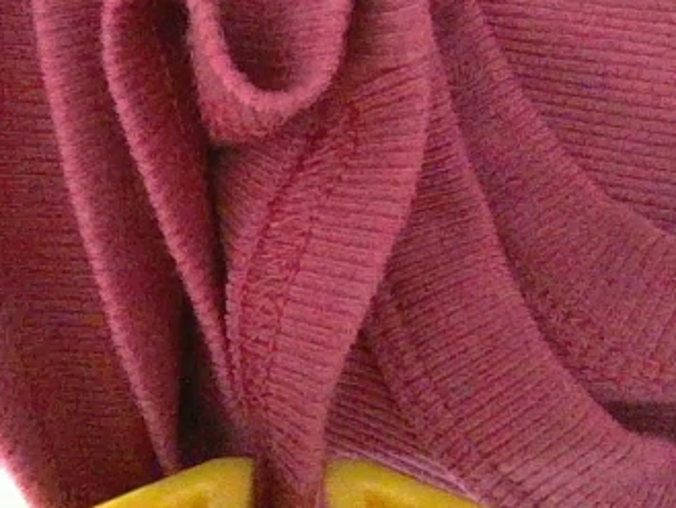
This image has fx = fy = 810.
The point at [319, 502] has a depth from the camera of 0.085 meters.
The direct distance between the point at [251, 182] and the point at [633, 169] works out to 0.049 meters.
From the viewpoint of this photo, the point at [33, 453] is 0.095 meters away.
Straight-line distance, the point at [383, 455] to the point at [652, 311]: 0.036 meters.
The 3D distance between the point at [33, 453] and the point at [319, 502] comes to 0.036 meters.
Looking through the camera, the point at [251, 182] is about 0.085 meters away.
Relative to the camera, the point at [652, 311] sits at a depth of 0.099 meters.
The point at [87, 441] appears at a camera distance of 0.097 meters.
